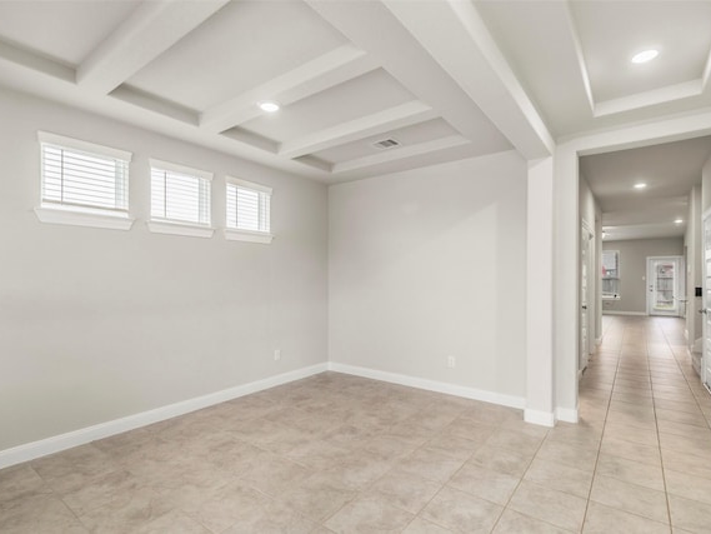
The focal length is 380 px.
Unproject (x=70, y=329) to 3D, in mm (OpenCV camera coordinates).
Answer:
(-2254, 495, 3054)

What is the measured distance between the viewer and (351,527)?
2071mm

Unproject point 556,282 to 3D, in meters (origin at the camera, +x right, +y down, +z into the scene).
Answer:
(1.95, 0.15, 3.64)

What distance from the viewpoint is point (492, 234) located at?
4110 mm

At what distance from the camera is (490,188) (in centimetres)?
413

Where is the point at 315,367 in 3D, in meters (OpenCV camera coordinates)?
(-0.55, 1.39, 5.28)

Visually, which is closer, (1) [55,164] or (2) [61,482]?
(2) [61,482]

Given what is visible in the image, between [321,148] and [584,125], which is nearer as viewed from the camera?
[584,125]

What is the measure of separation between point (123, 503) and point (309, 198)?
3.86 metres

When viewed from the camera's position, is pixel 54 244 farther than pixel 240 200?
No

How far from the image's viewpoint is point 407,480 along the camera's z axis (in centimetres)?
253

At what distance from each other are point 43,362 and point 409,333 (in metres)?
3.54

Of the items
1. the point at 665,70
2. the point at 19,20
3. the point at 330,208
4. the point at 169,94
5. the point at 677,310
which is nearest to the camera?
the point at 19,20

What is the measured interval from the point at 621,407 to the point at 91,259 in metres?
5.24

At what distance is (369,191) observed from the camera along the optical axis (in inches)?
202

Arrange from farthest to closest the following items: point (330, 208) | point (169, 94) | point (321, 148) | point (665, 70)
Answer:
point (330, 208), point (321, 148), point (169, 94), point (665, 70)

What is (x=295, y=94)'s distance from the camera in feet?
9.31

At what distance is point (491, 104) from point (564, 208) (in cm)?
172

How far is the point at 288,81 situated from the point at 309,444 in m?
2.77

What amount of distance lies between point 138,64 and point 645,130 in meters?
3.90

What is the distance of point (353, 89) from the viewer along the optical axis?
9.59 ft

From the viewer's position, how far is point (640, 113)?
304 centimetres

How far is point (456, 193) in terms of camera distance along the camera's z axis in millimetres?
4354
